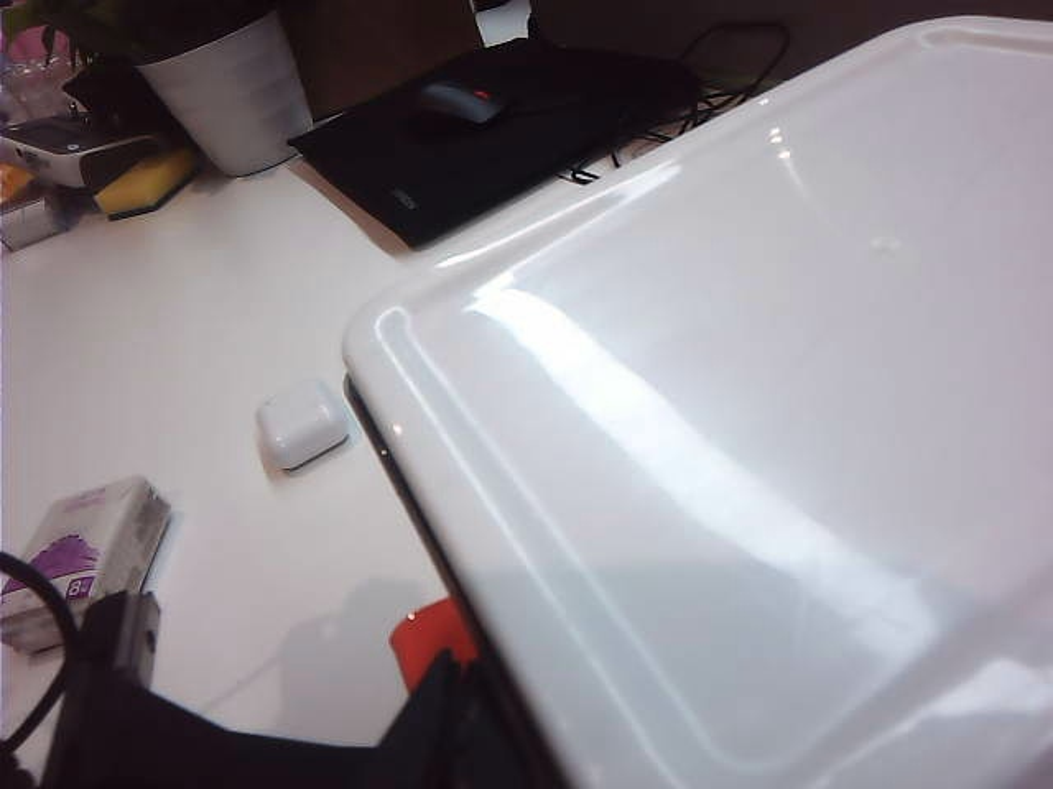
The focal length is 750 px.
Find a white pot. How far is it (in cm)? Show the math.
Location: (232, 89)
Endpoints: (183, 125), (298, 78)
Apparent size = sqrt((298 - 183)^2 + (125 - 78)^2) = 124 px
Physical size ≈ 13.1 cm
Distance from the camera = focal length * physical size / apparent size = 750 * 13.1 / 124 = 79.2 cm
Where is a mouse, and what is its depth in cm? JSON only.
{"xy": [454, 99], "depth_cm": 65.5}
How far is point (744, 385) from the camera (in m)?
0.105
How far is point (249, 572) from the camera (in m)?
0.340
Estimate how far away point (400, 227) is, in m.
0.556
